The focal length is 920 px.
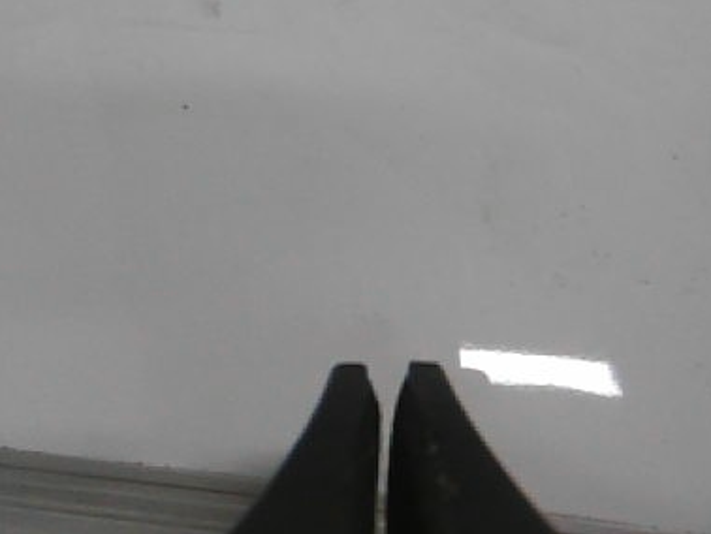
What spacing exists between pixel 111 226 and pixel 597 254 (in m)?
0.082

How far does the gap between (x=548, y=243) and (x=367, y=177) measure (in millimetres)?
32

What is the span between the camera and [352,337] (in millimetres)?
158

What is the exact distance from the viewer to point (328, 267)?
0.157 meters

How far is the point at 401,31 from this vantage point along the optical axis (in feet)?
0.511

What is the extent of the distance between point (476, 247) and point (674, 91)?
0.139 ft

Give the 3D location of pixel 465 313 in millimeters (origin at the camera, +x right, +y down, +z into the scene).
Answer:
(19, 8, 157)

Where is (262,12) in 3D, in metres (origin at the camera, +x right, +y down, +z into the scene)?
(-0.016, -0.044, 0.157)

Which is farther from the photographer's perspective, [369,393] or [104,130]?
[104,130]

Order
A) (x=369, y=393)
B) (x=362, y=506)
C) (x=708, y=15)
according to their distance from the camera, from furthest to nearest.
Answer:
(x=708, y=15) → (x=369, y=393) → (x=362, y=506)

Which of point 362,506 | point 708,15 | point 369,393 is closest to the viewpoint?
point 362,506

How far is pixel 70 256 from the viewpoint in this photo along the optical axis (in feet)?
0.525

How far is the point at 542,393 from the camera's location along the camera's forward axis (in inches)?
6.12

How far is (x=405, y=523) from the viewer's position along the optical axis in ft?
0.316

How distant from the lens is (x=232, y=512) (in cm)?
15.0

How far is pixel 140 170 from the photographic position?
15.9 centimetres

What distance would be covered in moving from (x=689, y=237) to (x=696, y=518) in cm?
4.5

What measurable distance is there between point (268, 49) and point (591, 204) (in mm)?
61

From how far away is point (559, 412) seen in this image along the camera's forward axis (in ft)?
0.512

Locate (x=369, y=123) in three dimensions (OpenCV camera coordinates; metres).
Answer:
(0.002, -0.024, 0.156)

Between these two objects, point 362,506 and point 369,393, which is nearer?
point 362,506

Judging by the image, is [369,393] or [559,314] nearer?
[369,393]
